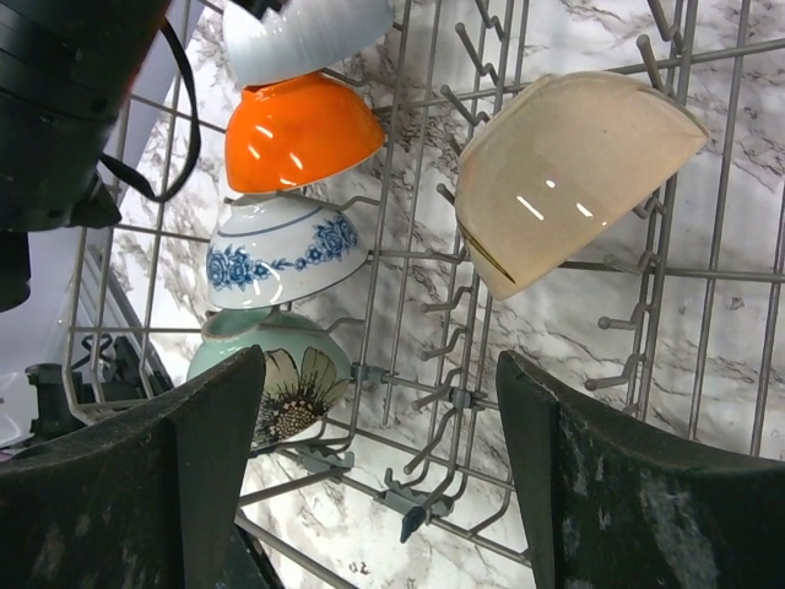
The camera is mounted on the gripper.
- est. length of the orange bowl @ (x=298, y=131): 10.2 cm
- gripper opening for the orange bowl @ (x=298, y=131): 6.7 cm
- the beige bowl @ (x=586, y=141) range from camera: 17.7 cm
